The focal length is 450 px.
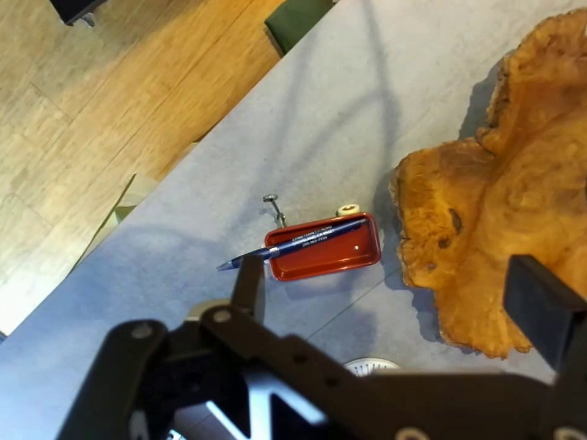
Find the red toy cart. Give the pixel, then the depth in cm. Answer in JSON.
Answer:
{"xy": [327, 255], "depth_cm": 42.3}

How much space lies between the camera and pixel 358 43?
0.390 m

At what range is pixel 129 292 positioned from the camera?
0.481 m

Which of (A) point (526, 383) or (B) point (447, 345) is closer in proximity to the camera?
(A) point (526, 383)

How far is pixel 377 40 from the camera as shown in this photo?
388 mm

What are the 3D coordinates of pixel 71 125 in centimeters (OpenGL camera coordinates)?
(-60.8, 25.8, -124.1)

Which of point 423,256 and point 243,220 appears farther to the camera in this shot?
point 243,220

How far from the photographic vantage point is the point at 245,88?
1.173 metres

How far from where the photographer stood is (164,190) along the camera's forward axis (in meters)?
0.443

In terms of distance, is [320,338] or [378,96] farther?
[320,338]

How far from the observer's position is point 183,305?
483mm

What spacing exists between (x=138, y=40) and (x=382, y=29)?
3.125ft

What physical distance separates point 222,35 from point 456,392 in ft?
3.877

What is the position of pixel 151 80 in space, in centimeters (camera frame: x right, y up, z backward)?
(-37.2, 36.6, -118.6)

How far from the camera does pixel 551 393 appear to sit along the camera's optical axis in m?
0.078

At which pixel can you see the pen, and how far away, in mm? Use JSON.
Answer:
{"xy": [293, 244], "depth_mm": 401}

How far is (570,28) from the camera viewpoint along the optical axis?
0.327 meters

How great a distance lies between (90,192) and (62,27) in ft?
1.431
